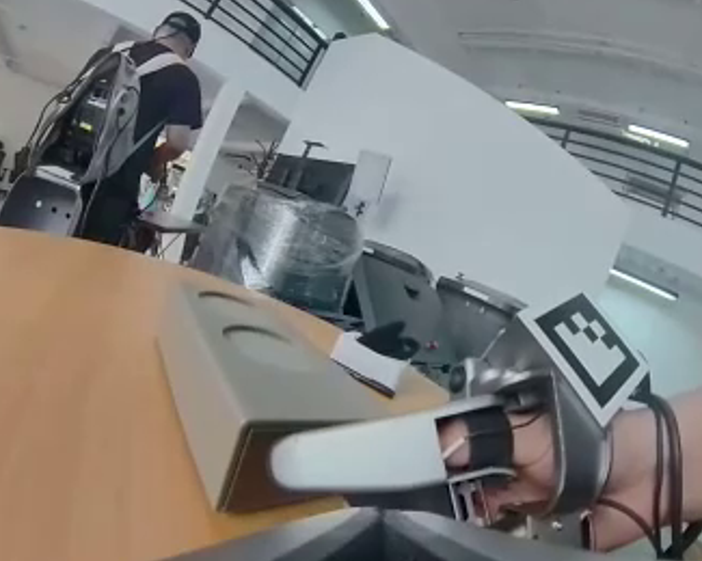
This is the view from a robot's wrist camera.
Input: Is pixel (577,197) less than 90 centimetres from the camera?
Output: no
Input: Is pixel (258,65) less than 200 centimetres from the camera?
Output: no
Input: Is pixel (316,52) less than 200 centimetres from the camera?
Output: no
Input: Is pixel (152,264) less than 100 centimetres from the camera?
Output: yes
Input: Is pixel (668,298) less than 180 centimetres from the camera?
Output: no
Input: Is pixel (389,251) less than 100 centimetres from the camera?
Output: no
